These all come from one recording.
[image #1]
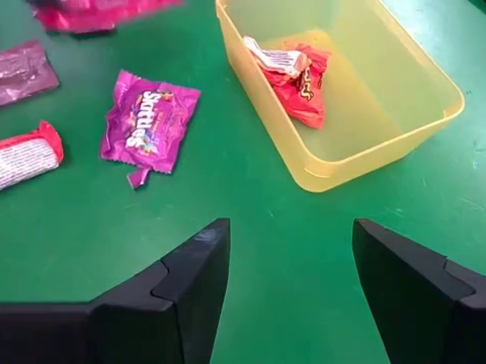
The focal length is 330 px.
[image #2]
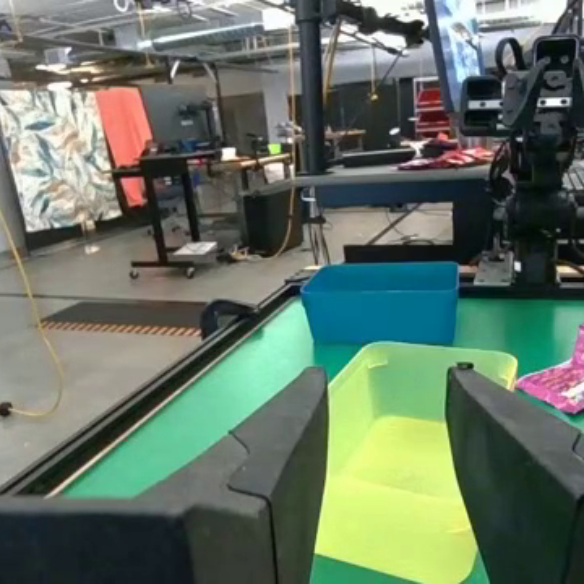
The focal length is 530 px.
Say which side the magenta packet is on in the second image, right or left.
right
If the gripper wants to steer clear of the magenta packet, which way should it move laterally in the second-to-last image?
right
